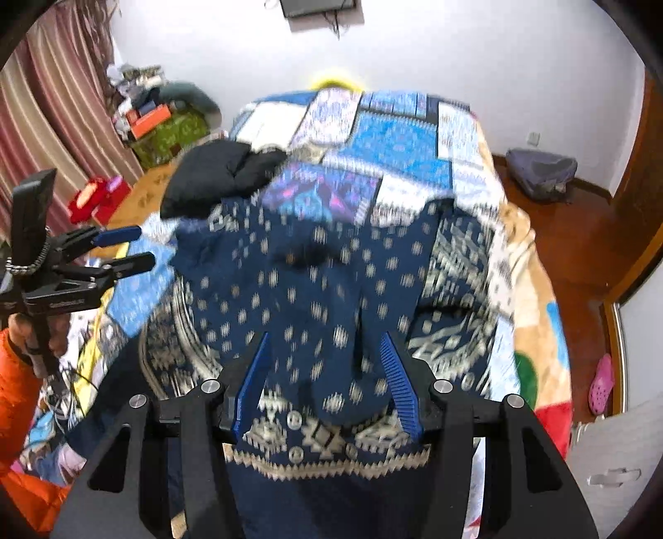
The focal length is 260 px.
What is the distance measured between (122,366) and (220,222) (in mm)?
280

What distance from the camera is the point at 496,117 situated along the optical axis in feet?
3.355

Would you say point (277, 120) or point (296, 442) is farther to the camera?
point (277, 120)

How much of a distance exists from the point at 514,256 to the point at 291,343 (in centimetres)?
31.2

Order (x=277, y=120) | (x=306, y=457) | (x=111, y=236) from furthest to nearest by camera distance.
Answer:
1. (x=277, y=120)
2. (x=111, y=236)
3. (x=306, y=457)

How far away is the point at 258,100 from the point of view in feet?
2.342

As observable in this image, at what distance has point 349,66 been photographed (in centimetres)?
107.1

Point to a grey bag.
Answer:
(538, 170)

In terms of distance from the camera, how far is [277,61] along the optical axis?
43.57 inches

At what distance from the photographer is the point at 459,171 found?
478 mm

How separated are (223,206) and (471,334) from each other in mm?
432

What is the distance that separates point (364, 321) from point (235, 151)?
53.5cm

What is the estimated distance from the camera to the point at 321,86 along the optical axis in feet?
3.980

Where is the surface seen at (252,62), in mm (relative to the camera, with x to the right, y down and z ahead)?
(-437, -1305, 1123)

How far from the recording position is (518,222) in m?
0.328

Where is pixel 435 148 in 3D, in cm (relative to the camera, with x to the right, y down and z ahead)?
(27.4, -30.7, 52.8)

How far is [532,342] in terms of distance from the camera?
0.206m

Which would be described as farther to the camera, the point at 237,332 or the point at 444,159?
the point at 444,159
